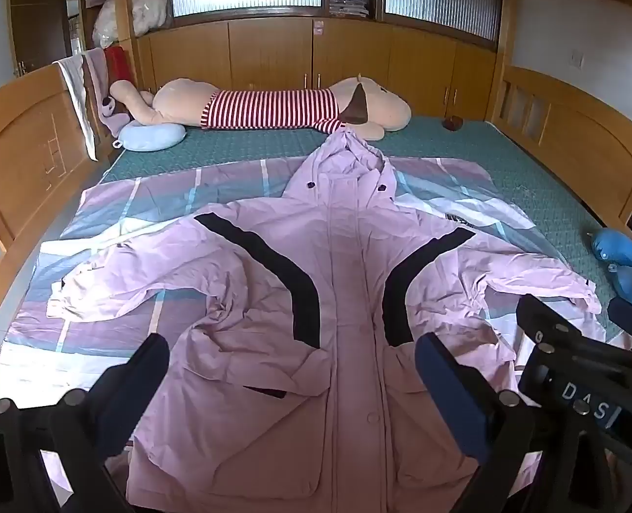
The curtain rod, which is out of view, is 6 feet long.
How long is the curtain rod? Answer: 6 feet
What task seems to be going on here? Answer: Probably folding a jacket
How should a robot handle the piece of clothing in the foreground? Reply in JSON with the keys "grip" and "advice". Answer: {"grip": "gentle pinch on the fabric edges", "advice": "smooth out the sleeves before folding and avoid snagging the front"}
Could you estimate how far the striped shirt near (x=270, y=107) is from the camera (millimetres)? Number only. Answer: 1010
Depth of the plaid sheet near (x=128, y=202) from the viewer (millimetres)? Number only. Answer: 700
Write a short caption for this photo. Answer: Jacket laid out on a bed
The striped shirt near (x=270, y=107) is how far from the point at (x=302, y=294) (millimetres)? Number only. Answer: 814
Is the green mattress near (x=241, y=144) nearer the camera than the large pink hooded jacket near (x=339, y=291), or is it the reverse? Answer: large pink hooded jacket
